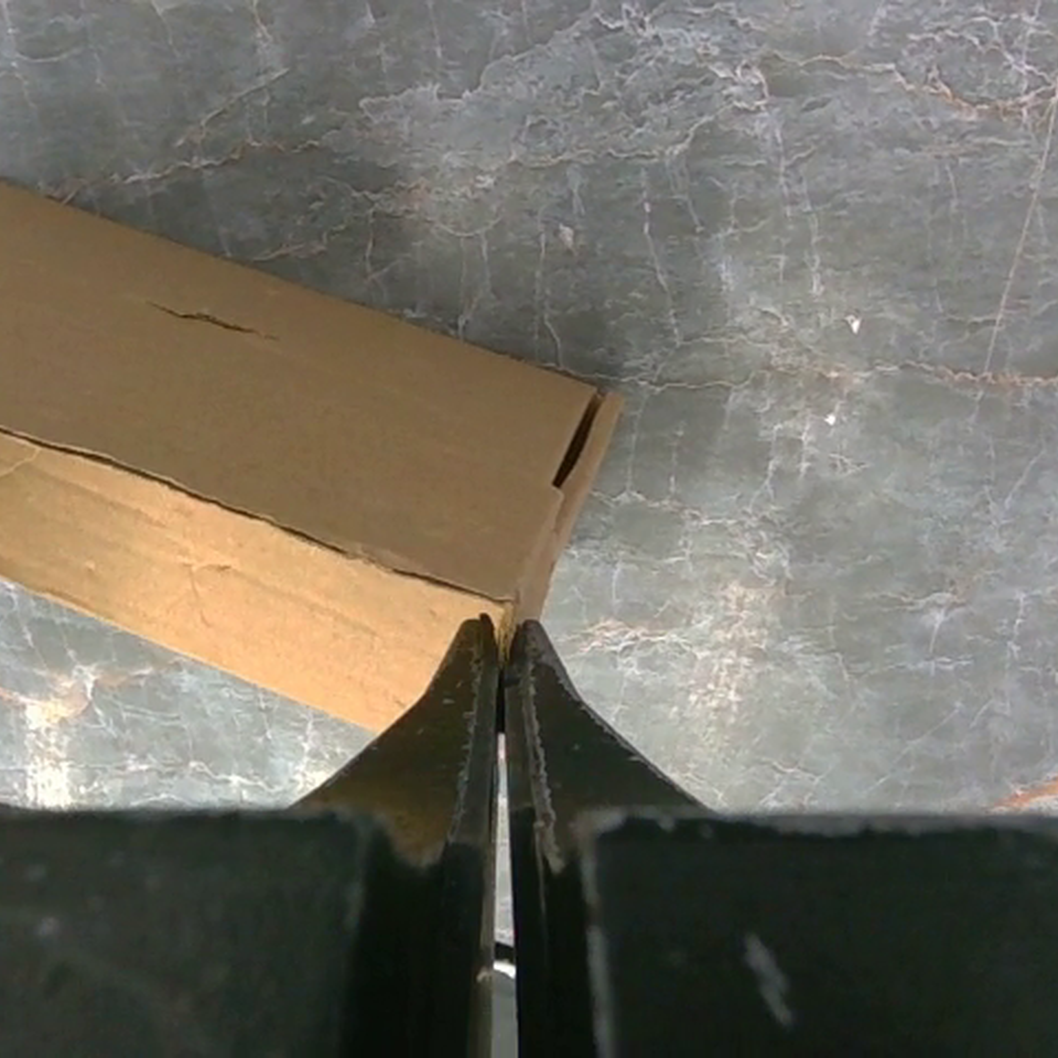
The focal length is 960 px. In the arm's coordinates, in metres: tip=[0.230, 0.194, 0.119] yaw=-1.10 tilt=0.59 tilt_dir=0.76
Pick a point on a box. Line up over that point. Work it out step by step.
Box: pixel (241, 463)
Where the gripper would land: (586, 463)
Error right in the picture: about -0.046 m
Error up in the picture: about 0.024 m
Picture right, in the arm's axes = (cos(yaw), sin(yaw)) = (cos(-1.10), sin(-1.10)) = (0.454, -0.891)
Picture up, in the arm's axes = (-sin(yaw), cos(yaw)) = (0.891, 0.454)
Move = error right * picture right + error up * picture up = -0.046 * (0.454, -0.891) + 0.024 * (0.891, 0.454) = (0.001, 0.052) m
Target = tip + move = (0.230, 0.194) + (0.001, 0.052) = (0.231, 0.246) m
Distance to move = sqrt(0.001^2 + 0.052^2) = 0.052 m
Lined up to begin with (within 0.02 m)? 0.052 >= 0.02, so no
